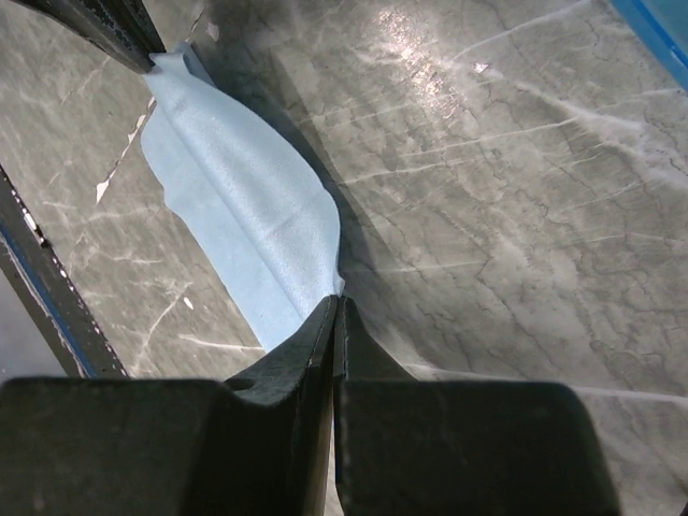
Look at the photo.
With point (435, 261) as zero, what's the depth of point (20, 244)?
a) 21.0 cm b) 13.3 cm c) 33.2 cm d) 52.6 cm
a)
How much is the distance from point (20, 244) to point (435, 261)?
a) 7.8 cm b) 37.2 cm c) 3.6 cm d) 17.0 cm
b)
Point (634, 418) is how far from the camera?
a) 12.3 cm b) 3.1 cm c) 6.2 cm d) 1.5 cm
a)
Guess how far point (188, 271) is from the lens.
a) 22.7 cm b) 55.6 cm c) 35.6 cm
a)
